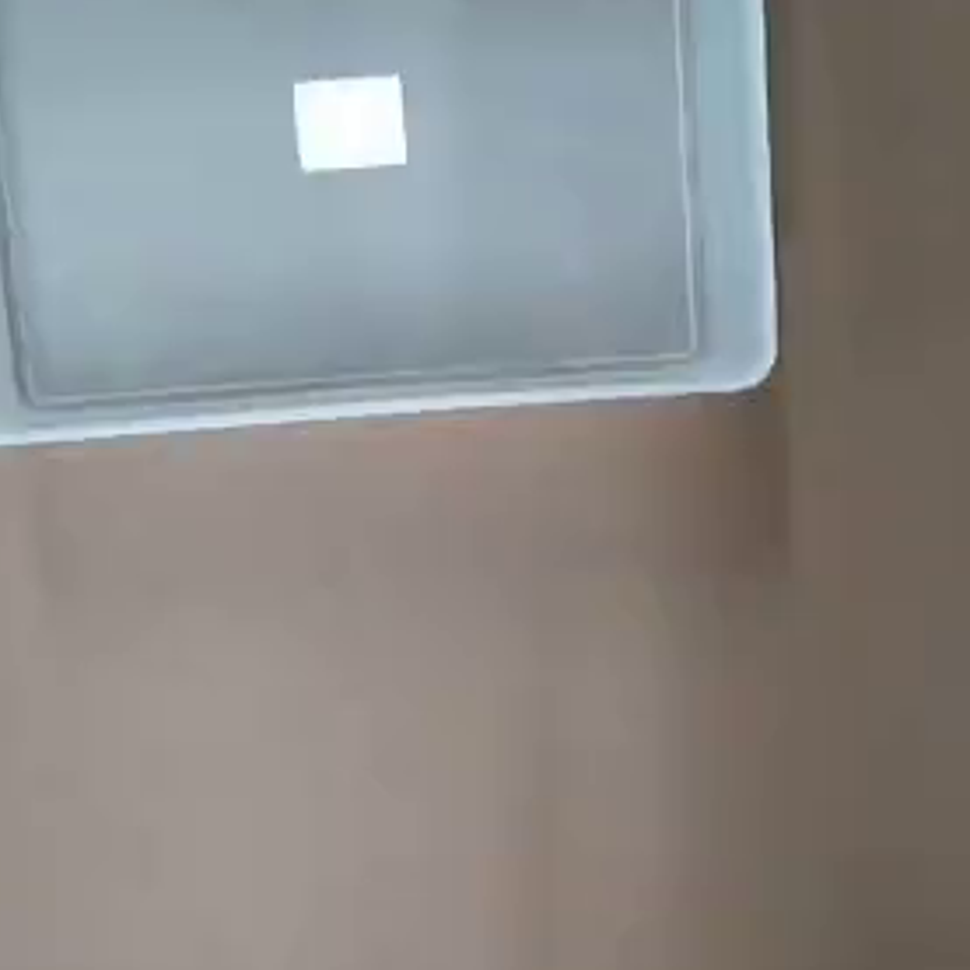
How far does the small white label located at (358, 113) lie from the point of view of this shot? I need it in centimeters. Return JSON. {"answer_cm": 57.2}
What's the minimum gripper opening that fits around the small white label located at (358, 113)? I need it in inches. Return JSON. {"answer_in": 1.7}
